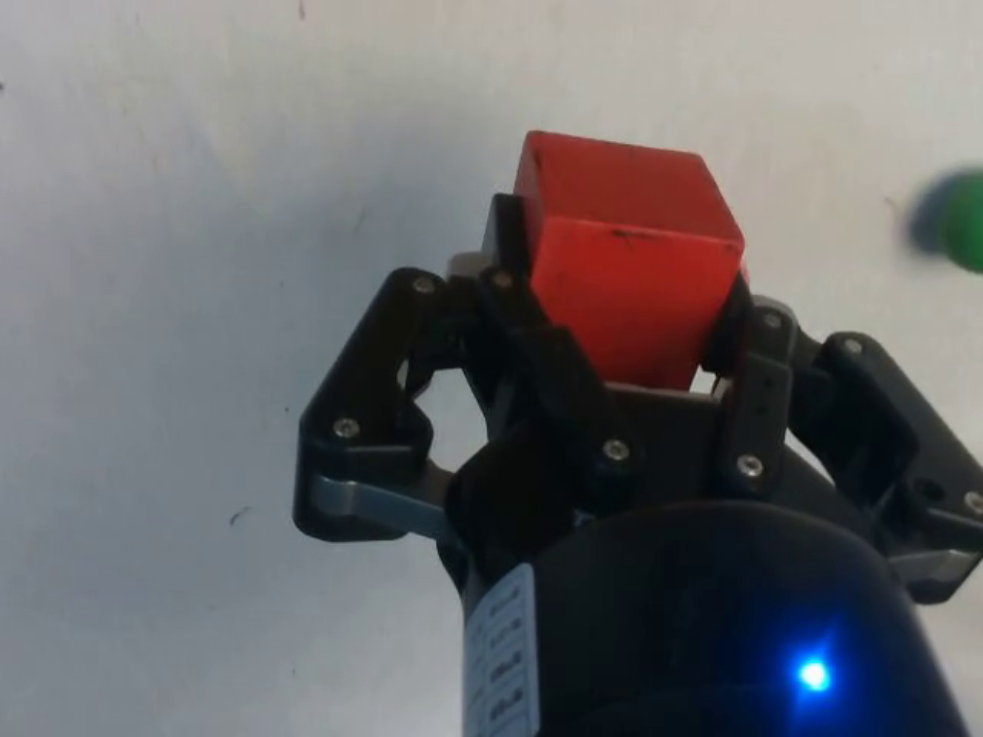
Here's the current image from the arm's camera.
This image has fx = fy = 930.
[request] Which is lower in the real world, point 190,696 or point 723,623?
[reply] point 190,696
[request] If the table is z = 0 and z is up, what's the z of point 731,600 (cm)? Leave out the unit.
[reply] 29
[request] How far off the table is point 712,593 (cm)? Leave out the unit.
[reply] 29
